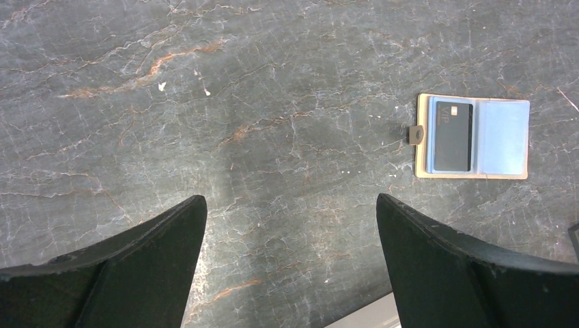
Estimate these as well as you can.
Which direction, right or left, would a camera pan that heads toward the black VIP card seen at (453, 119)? right
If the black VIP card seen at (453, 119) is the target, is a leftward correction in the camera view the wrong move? yes
